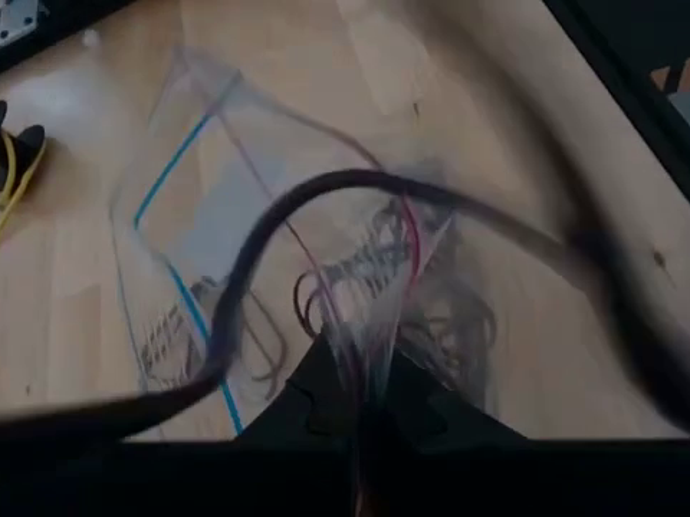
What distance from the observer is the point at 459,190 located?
0.261 m

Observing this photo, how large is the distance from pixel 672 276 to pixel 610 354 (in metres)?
0.045

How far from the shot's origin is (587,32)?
10.88 inches

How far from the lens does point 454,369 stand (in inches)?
8.81

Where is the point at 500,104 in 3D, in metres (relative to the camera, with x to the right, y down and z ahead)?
(0.089, -0.089, 0.275)

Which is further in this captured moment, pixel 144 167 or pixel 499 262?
pixel 144 167

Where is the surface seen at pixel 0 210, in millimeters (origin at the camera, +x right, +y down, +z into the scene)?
(-289, -41, 368)

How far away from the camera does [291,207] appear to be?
0.283m

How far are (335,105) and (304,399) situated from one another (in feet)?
0.887

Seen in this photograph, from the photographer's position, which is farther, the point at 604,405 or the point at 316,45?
the point at 316,45

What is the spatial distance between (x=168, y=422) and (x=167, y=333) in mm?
52

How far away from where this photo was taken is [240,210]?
11.53 inches

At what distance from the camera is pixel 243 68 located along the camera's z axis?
0.350 meters

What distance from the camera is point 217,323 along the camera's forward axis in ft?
0.874

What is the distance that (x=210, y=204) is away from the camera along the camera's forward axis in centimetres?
30.2

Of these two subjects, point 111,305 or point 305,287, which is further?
point 111,305

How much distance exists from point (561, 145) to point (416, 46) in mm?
118

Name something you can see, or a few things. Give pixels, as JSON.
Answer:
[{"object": "clear zip bag", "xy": [279, 273]}]
